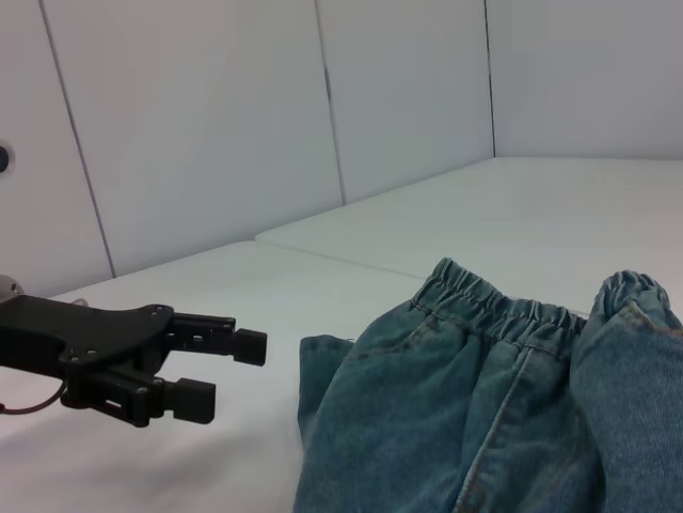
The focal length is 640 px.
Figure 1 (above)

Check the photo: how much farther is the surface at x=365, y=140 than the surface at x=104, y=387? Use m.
0.737 metres
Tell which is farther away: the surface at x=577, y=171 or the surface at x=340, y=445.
The surface at x=577, y=171
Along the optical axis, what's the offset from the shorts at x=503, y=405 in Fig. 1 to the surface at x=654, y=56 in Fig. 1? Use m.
0.677 metres
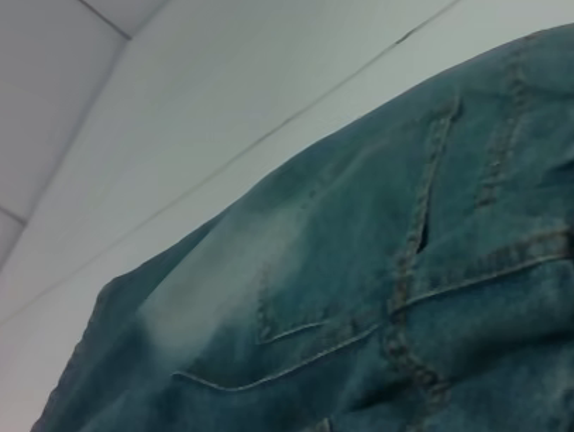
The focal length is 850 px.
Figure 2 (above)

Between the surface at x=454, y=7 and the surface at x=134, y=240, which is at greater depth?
The surface at x=134, y=240
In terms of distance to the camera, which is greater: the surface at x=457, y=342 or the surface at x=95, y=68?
The surface at x=95, y=68
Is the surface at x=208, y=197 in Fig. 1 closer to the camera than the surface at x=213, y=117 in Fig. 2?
Nope
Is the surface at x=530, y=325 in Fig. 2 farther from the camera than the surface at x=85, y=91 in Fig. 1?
Nope
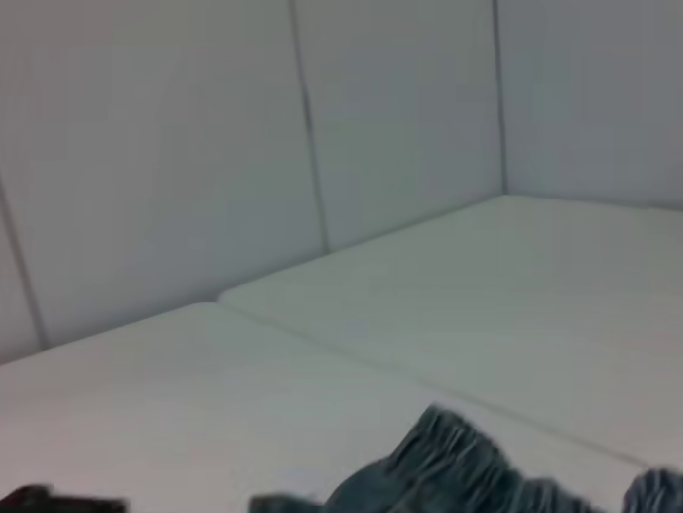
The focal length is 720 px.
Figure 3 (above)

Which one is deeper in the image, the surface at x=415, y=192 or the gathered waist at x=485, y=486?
The surface at x=415, y=192
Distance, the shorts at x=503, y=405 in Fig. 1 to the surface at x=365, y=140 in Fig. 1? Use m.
0.800 metres
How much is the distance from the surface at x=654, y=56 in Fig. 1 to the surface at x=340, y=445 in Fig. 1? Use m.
0.917 metres
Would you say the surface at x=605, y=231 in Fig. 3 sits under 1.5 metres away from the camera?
Yep
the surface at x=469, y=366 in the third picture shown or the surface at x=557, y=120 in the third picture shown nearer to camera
The surface at x=469, y=366 in the third picture shown
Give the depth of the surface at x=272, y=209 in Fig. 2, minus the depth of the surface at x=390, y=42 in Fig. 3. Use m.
-0.528 metres
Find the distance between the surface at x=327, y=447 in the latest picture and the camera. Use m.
0.539 metres
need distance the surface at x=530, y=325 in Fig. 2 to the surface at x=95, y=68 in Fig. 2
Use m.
1.111 metres
